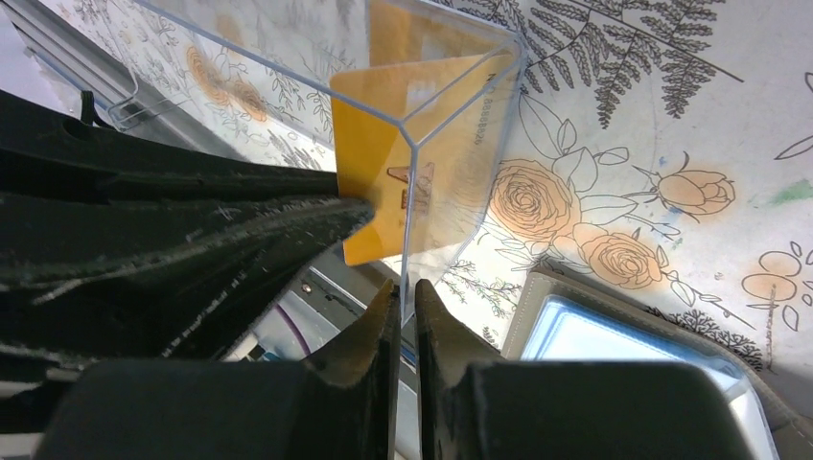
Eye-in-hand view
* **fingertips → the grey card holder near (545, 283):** 73 millimetres
